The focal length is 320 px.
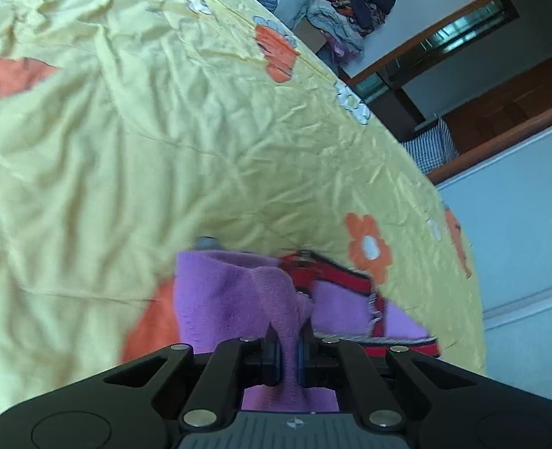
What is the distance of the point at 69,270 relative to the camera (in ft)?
0.519

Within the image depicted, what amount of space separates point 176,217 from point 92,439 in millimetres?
191

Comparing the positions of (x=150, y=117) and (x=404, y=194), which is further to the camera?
(x=404, y=194)

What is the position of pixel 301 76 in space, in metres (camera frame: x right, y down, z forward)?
(0.037, -0.238, 0.466)

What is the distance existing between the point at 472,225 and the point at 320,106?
106.1cm

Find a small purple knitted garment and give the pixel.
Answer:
[230, 299]

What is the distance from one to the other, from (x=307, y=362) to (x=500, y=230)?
1.282 metres

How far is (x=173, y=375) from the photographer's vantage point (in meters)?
0.073

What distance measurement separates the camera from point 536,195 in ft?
3.086

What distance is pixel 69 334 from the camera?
143 millimetres

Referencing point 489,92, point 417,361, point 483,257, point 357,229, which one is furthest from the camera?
point 489,92

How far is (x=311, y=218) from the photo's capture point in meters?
0.334

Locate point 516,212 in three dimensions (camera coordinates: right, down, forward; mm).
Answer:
(963, -73, 998)

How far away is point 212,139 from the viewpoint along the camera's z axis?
11.14 inches

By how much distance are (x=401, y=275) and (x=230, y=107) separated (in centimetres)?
31.5

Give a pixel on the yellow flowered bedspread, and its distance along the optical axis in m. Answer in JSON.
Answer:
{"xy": [128, 159], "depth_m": 0.215}

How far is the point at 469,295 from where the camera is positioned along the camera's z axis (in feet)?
1.996

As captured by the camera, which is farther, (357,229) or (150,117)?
(357,229)

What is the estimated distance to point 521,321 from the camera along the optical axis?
2.412 feet
